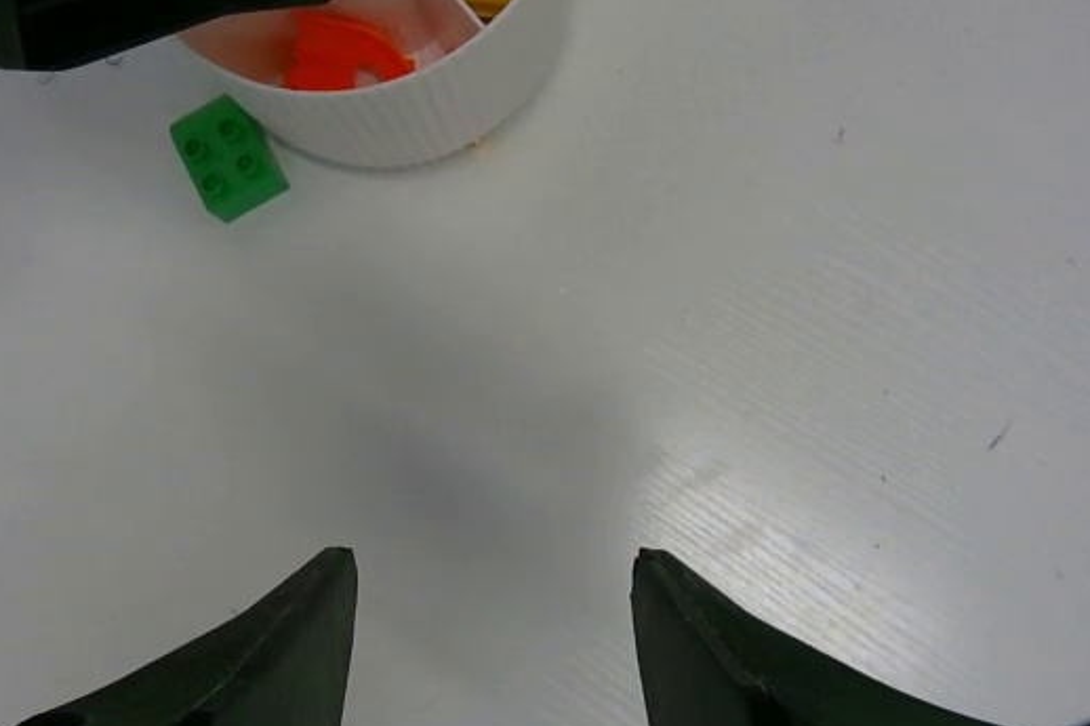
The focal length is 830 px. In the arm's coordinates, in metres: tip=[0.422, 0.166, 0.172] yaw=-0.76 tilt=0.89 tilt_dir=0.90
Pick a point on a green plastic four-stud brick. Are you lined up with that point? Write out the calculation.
Green plastic four-stud brick: at (230, 160)
Spot straight below the gripper: (546, 514)
Error right in the picture ≈ -0.125 m
Error up in the picture ≈ 0.143 m
Picture right, in the arm's axes = (cos(yaw), sin(yaw)) = (cos(-0.76), sin(-0.76)) = (0.725, -0.689)
Picture up, in the arm's axes = (-sin(yaw), cos(yaw)) = (0.689, 0.725)
Move = error right × picture right + error up × picture up = -0.125 × (0.725, -0.689) + 0.143 × (0.689, 0.725) = (0.008, 0.190) m
Target = tip + move = (0.422, 0.166) + (0.008, 0.190) = (0.430, 0.356) m
Length of the move = √(0.008² + 0.190²) = 0.190 m
Lined up (within 0.02 m)? 0.190 ≥ 0.02, so no
